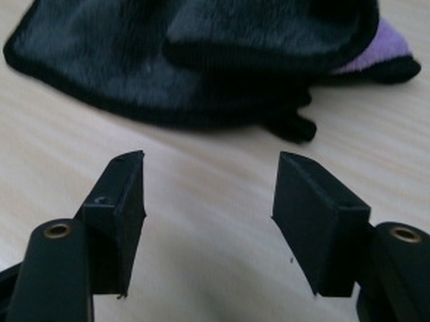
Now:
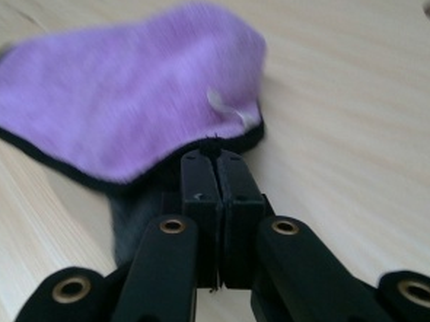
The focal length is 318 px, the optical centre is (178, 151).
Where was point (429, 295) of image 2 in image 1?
on the gripper
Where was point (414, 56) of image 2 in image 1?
out of view
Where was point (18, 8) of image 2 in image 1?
out of view
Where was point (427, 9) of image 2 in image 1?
out of view
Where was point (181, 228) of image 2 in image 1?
on the gripper
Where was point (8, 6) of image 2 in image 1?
out of view
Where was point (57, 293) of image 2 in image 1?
on the gripper
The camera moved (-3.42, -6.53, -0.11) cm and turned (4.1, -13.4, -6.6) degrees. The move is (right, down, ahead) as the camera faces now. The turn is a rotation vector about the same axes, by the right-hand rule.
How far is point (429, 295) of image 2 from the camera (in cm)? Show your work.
Match in image 1: it moves with the camera, so can't triangulate
Depth ≈ 5.5 cm
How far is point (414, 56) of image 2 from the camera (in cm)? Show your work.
Match in image 1: out of view, so can't triangulate
Depth ≈ 25.2 cm
